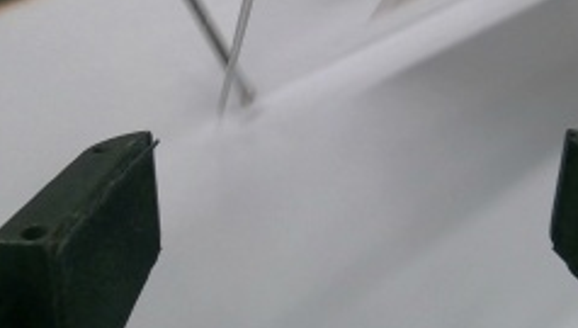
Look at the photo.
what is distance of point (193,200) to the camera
Around 251 millimeters.
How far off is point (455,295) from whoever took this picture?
Around 206 millimeters.
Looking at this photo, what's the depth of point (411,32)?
Around 319 millimeters.
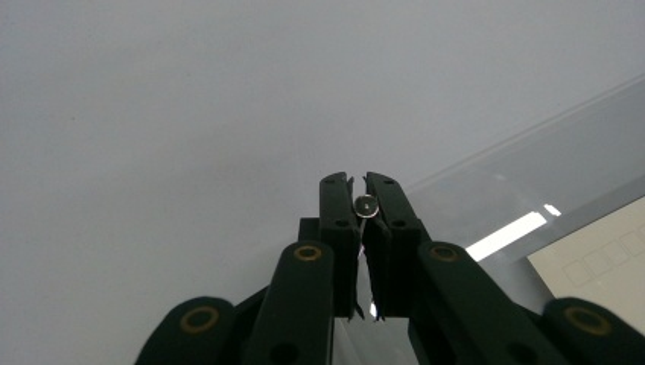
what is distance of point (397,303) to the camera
Around 80 millimeters.
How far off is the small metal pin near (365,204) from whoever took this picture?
Around 92 millimeters.
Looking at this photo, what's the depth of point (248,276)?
Around 136 millimeters.
